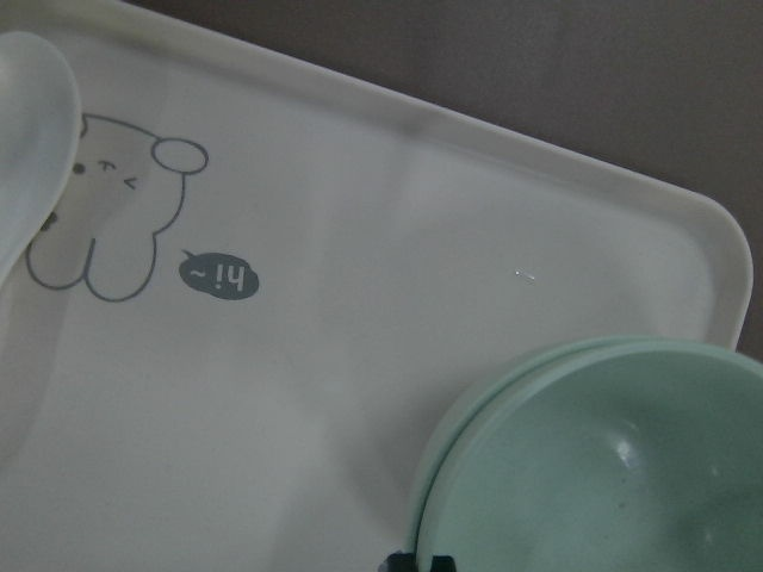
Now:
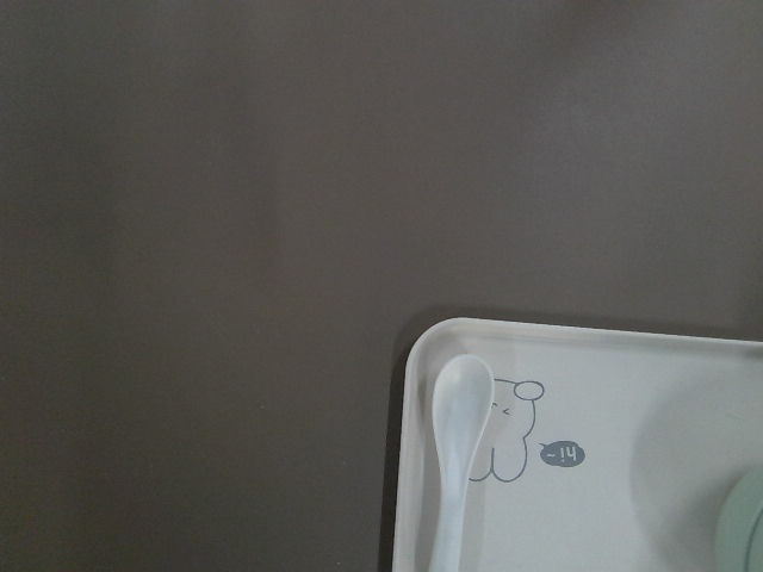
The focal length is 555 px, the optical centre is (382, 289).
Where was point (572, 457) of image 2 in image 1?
[236, 284]
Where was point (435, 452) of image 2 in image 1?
out of view
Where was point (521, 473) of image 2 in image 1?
[138, 293]
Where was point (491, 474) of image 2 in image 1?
[83, 283]
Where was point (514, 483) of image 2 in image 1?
[122, 306]
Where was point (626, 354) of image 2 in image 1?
[368, 135]
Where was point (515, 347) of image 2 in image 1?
[169, 74]
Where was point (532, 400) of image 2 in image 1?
[182, 175]
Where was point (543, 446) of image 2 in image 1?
[187, 255]
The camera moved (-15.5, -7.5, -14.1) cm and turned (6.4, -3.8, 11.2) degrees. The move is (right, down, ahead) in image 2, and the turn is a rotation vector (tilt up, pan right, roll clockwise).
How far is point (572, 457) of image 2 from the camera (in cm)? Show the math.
In image 1: (236, 284)
Lens distortion: small
With the camera's turn undone = (236, 284) rotated by (-6.4, 3.8, -11.2) degrees = (281, 370)
Shift in x = 281 - 572 = -291 px
Pixels from centre = 281 - 382 = -101 px
Depth = (focal length × move right - pixels from centre × move ahead) / shift = (555 × (-15.5) - (-101) × (-14.1)) / (-291) = (-8602.5 - 1424.1) / (-291) = -10026.6 / (-291) = 34.5 cm
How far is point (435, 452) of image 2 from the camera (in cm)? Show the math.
In image 1: out of view, so can't triangulate
Estimated depth ≈ 32.9 cm
